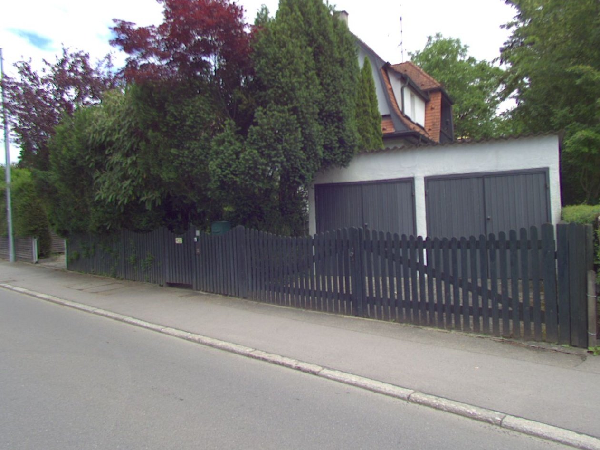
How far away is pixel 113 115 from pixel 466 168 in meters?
8.01

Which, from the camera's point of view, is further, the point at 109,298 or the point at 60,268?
the point at 60,268

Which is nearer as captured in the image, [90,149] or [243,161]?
[243,161]

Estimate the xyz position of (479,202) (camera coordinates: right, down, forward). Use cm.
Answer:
(365, -45, 951)

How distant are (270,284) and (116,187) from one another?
4.82 meters

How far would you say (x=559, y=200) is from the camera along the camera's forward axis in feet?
29.0

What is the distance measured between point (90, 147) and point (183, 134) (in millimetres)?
3763

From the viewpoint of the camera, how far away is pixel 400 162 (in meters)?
10.2

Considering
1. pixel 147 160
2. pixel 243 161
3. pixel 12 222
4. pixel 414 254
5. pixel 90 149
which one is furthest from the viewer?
pixel 12 222

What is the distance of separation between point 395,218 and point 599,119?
5.62 m

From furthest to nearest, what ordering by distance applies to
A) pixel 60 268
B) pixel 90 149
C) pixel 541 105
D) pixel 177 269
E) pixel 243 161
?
1. pixel 60 268
2. pixel 541 105
3. pixel 90 149
4. pixel 177 269
5. pixel 243 161

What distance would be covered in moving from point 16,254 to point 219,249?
44.9 ft

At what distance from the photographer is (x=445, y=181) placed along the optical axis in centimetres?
975

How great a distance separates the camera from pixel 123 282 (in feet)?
39.5

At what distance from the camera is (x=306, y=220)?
11015 mm

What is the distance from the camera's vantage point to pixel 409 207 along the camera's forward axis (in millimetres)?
10167

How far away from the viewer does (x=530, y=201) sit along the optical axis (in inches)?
359

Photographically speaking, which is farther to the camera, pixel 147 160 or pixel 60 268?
pixel 60 268

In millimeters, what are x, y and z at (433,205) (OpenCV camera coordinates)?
(2840, -390, 9959)

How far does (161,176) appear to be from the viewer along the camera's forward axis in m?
9.51

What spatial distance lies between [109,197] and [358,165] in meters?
5.67

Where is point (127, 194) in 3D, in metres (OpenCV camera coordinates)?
(-3.75, -0.65, 10.40)

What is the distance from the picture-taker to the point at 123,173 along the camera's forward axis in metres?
10.4
